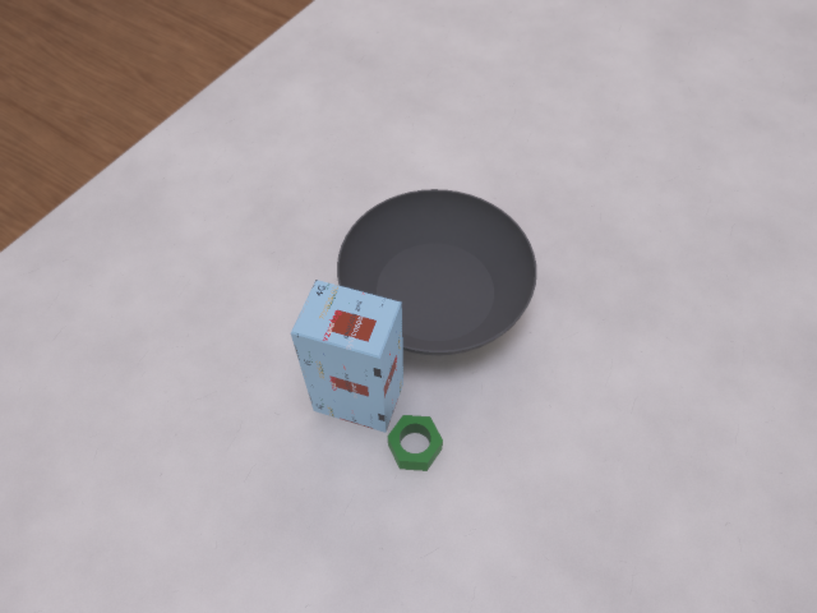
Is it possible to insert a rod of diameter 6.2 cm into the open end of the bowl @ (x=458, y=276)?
Yes
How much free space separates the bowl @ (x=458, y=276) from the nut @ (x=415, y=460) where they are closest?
About 3.3 cm
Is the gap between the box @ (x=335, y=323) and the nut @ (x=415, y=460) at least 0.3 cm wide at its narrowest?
Yes
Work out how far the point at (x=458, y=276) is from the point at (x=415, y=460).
About 12.4 cm
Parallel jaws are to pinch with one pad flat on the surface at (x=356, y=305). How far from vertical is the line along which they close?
About 0 deg
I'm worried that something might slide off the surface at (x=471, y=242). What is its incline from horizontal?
About 39 deg
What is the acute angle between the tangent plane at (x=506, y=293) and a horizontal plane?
About 41 deg
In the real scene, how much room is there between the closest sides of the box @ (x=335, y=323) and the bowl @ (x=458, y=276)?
About 0.6 cm
